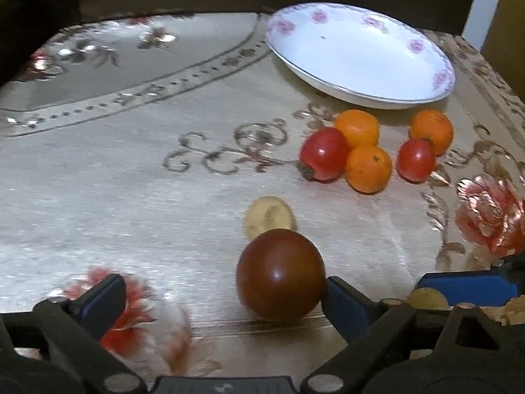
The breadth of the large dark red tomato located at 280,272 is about 36 millimetres.
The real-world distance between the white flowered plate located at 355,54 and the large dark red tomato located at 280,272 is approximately 277 millimetres.
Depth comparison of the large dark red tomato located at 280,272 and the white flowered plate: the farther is the white flowered plate.
